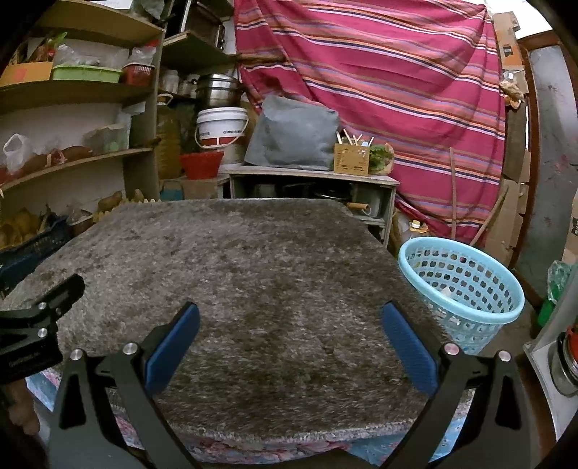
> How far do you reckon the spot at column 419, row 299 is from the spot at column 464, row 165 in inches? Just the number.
55.4
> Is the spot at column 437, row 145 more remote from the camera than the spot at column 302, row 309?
yep
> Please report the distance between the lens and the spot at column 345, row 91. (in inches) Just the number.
41.1
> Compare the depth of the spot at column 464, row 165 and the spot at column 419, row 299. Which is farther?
spot at column 464, row 165
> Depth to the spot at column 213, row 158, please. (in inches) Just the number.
37.4
